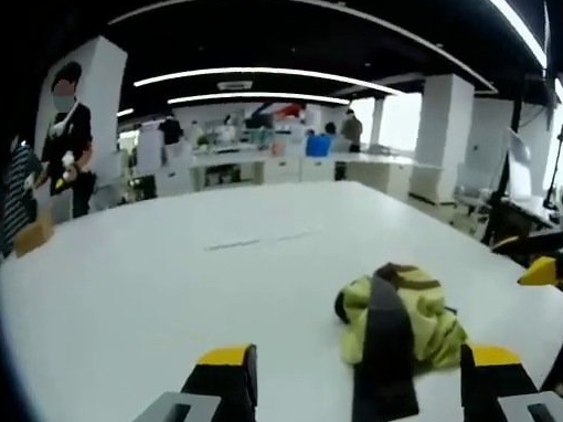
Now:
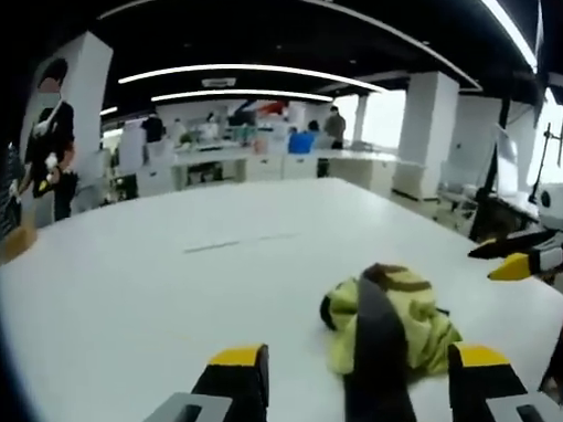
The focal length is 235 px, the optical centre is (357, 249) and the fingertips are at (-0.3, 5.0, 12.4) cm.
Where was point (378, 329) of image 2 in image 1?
[386, 323]
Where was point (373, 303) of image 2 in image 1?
[385, 299]
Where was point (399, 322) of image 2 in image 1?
[406, 316]
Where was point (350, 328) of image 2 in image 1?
[361, 322]
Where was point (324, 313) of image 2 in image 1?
[338, 308]
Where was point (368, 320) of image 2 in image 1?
[377, 315]
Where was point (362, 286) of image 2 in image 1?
[375, 284]
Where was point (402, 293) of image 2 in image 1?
[412, 291]
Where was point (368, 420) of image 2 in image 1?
[374, 407]
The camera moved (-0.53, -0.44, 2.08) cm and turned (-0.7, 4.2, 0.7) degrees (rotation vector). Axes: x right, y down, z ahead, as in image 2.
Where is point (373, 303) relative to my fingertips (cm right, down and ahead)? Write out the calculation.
Match in image 1: (385, 299)
Lens distortion: small
With the camera's turn undone = (385, 299) rotated by (0.7, -4.2, -0.7) degrees = (368, 295)
Disparity in y = 295 - 303 = -8 px, too small to triangulate
Depth by eye ≈ 24.3 cm
Right of the camera ≈ 1.8 cm
Down from the camera ≈ 5.7 cm
From the fingertips = (right, down, depth) - fingertips = (1.8, 5.7, 24.3) - (-0.3, 5.0, 12.4) = (2.1, 0.7, 11.9) cm
Is that point where the fingertips would close? no
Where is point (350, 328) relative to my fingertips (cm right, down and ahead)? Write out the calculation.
Match in image 1: (361, 322)
Lens distortion: small
With the camera's turn undone = (361, 322) rotated by (0.7, -4.2, -0.7) degrees = (345, 319)
Disparity in y = 319 - 328 = -9 px, too small to triangulate
Depth by eye ≈ 24.2 cm
Right of the camera ≈ -0.7 cm
Down from the camera ≈ 8.5 cm
From the fingertips = (right, down, depth) - fingertips = (-0.7, 8.5, 24.2) - (-0.3, 5.0, 12.4) = (-0.4, 3.5, 11.8) cm
Is that point where the fingertips would close? no
